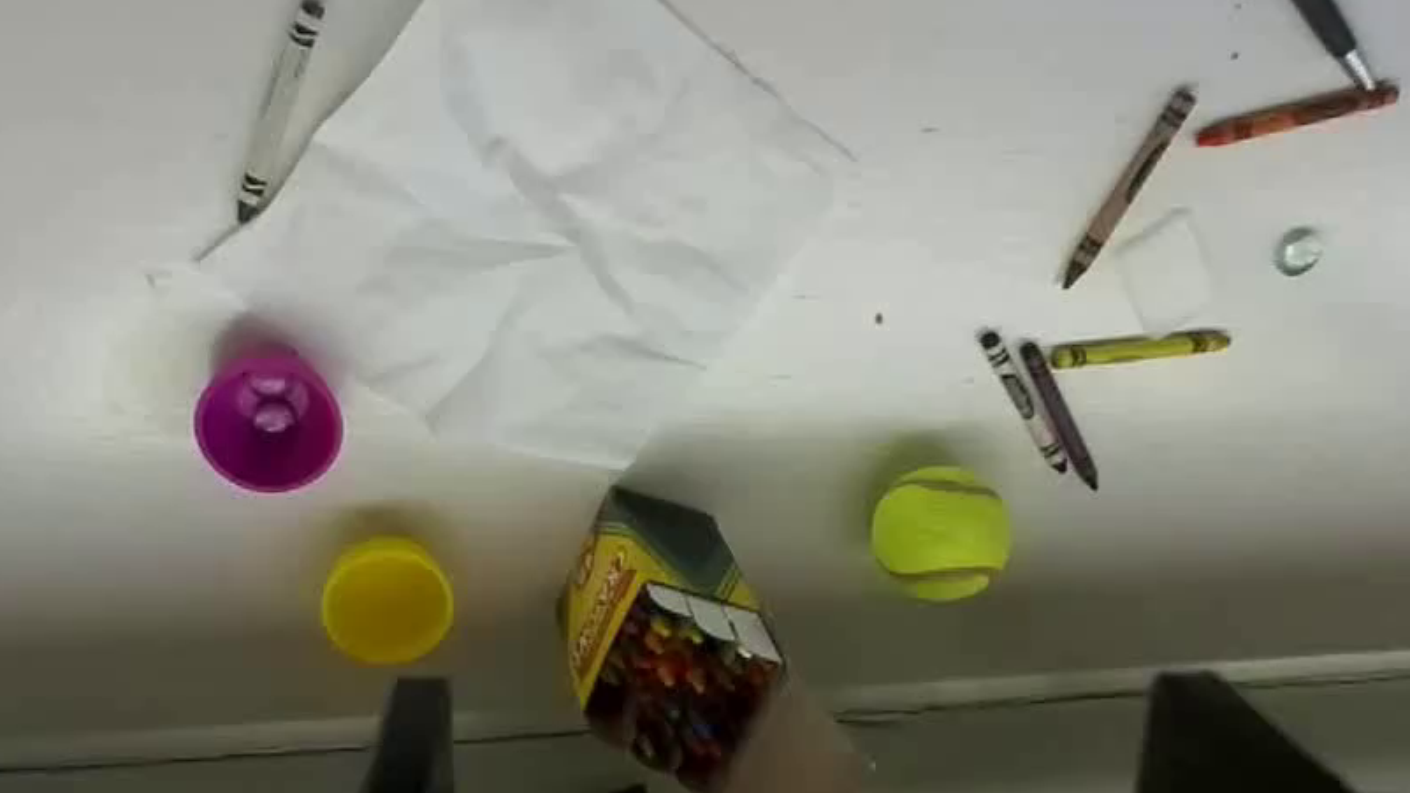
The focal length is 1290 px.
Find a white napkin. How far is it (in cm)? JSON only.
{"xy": [517, 248], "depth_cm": 54.7}
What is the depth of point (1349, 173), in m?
0.58
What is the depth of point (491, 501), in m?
0.61
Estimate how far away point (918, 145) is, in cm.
54.8
